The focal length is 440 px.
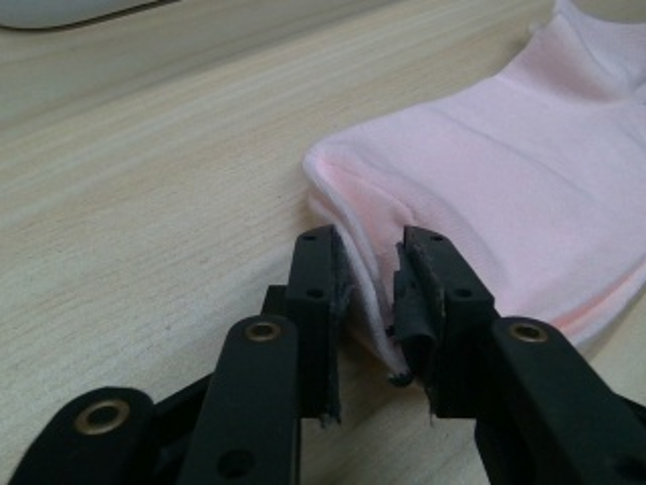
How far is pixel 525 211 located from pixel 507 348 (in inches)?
2.68

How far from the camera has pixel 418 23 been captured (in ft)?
0.609

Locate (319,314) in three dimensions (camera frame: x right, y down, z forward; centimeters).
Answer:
(0.0, 1.2, 7.2)

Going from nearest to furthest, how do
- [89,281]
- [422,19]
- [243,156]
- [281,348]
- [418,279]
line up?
[281,348]
[418,279]
[89,281]
[243,156]
[422,19]

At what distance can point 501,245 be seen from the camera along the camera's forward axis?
11.0 centimetres

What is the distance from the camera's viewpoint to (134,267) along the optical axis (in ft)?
0.365

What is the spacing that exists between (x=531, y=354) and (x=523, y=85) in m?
0.135

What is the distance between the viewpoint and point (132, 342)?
0.101m

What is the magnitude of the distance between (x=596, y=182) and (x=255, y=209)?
0.105 m

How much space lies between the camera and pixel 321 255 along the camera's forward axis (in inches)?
3.38

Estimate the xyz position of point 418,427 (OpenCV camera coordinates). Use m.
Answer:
(0.022, 0.042, 0.098)

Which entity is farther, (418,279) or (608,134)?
(608,134)

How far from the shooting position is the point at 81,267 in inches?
4.31

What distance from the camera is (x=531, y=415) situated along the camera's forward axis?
5.4cm

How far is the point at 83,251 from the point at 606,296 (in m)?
0.131

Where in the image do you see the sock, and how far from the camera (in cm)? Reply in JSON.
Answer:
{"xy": [550, 172], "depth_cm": 13.3}

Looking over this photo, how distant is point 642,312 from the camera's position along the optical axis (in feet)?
0.390

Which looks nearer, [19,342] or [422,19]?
[19,342]
